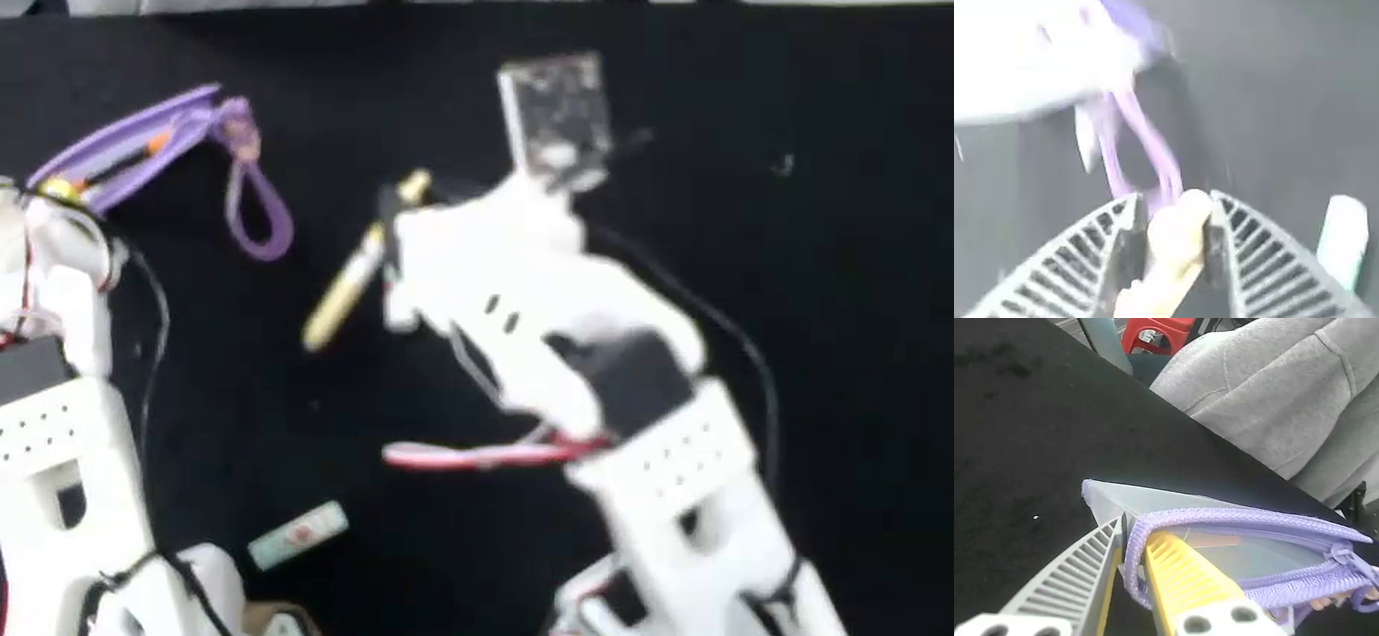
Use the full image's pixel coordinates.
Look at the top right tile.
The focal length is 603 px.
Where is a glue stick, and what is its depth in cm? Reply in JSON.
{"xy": [1343, 240], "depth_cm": 31.7}
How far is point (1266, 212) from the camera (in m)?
0.347
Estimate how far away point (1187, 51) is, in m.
0.435
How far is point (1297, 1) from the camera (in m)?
0.428
